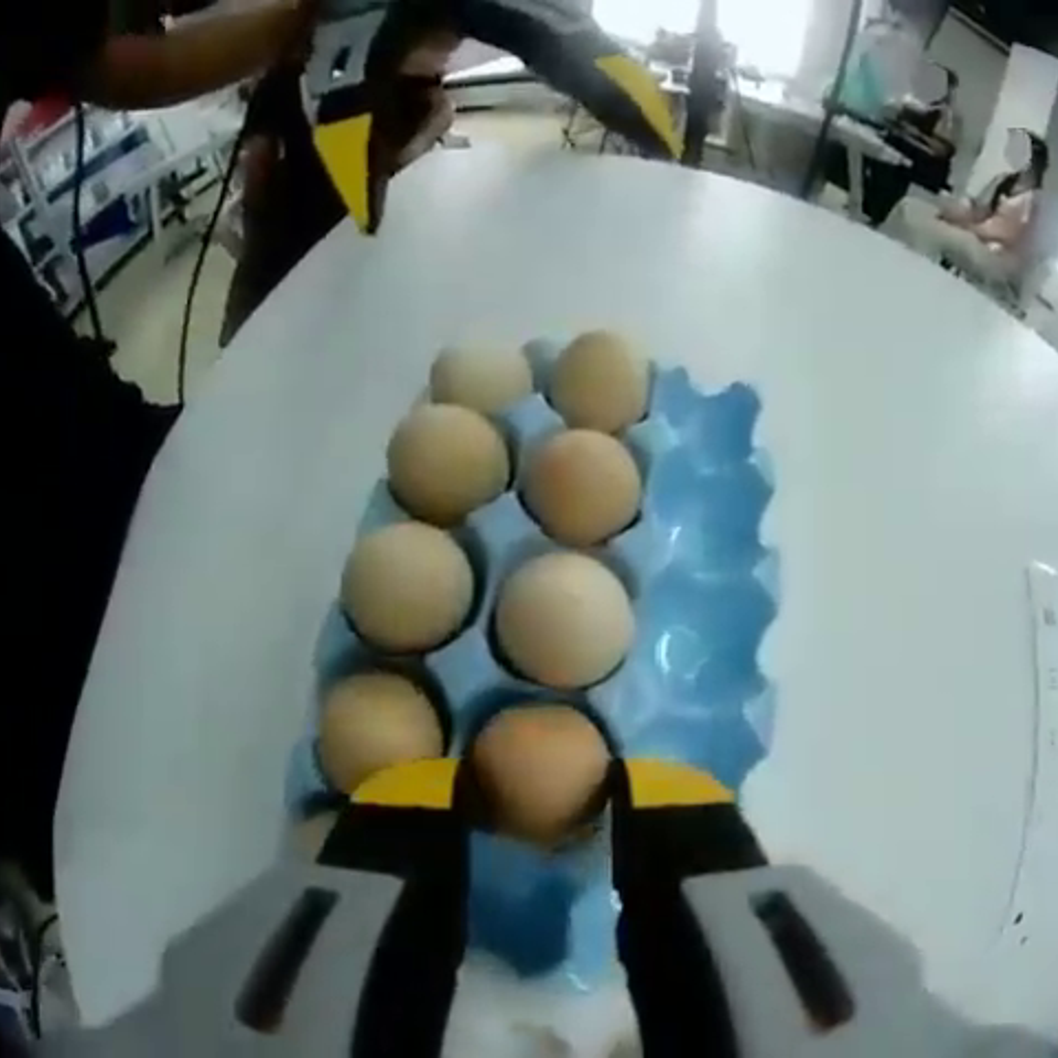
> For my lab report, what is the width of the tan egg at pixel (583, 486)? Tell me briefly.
I'd estimate 3.6 cm.
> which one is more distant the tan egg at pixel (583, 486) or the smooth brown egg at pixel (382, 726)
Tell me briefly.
the tan egg
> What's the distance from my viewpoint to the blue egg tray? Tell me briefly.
Looks like 13.6 cm.
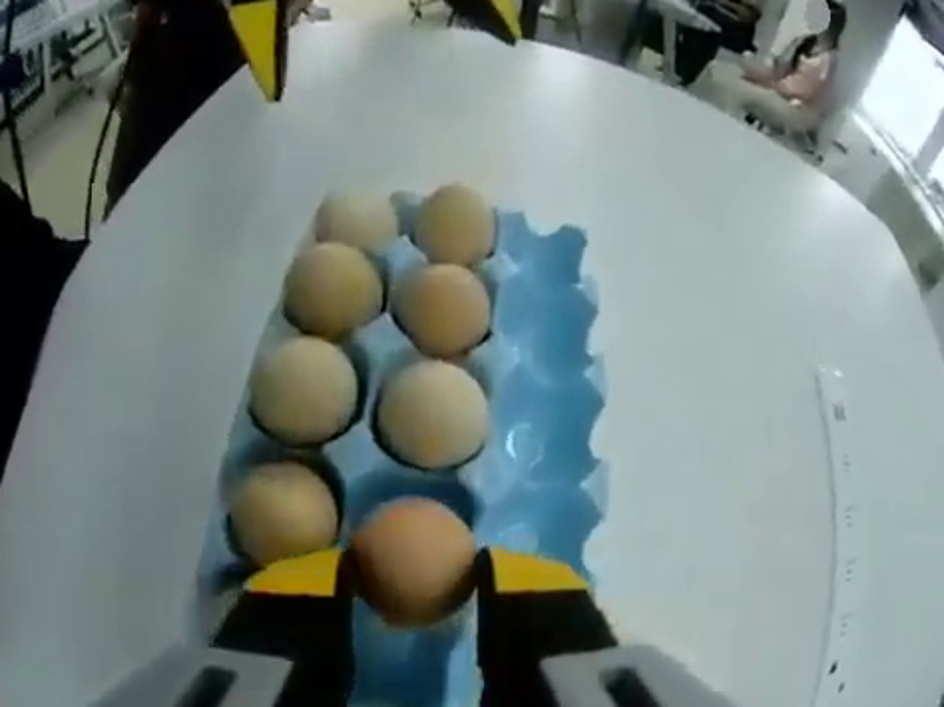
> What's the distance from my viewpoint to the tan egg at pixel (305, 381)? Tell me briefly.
Looks like 14.0 cm.
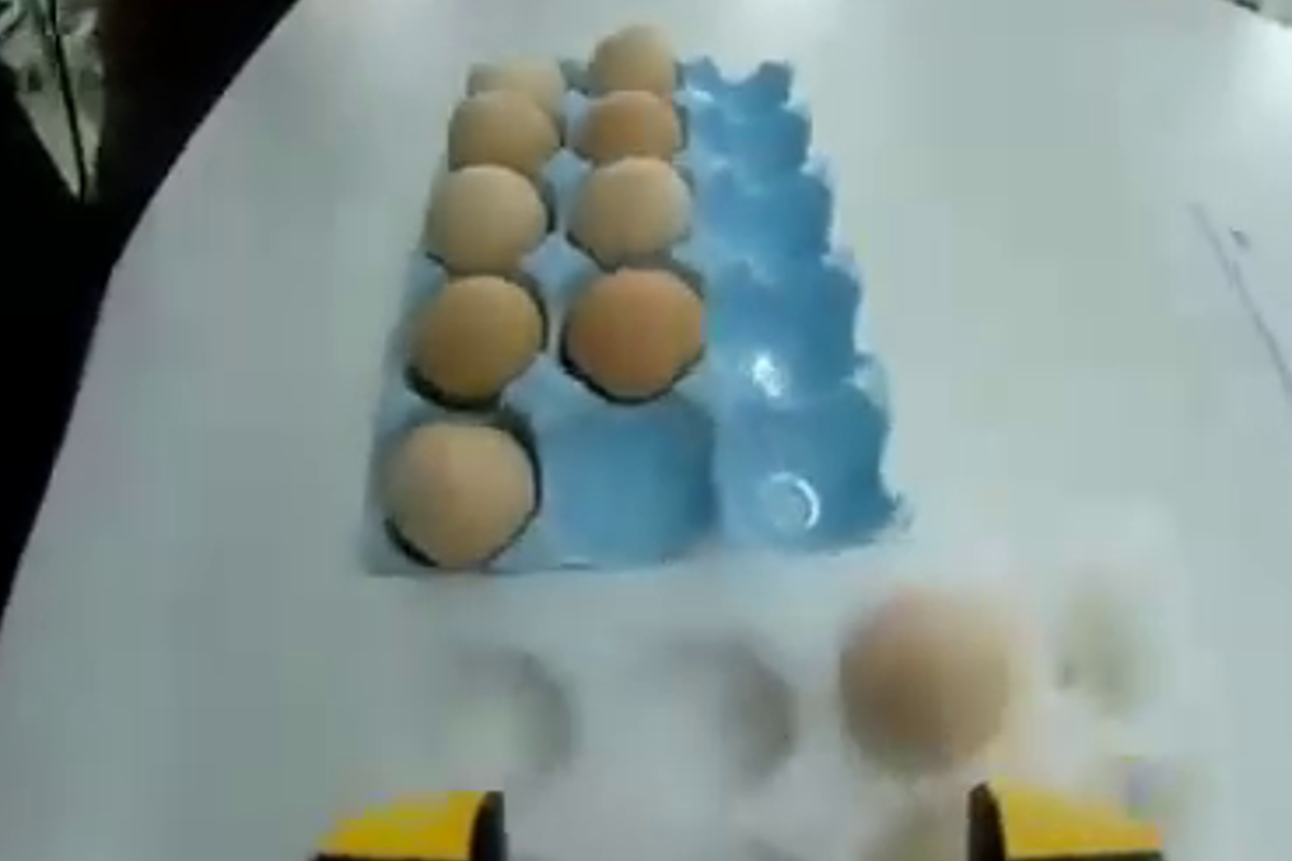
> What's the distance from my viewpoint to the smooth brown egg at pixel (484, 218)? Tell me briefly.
Looks like 20.8 cm.
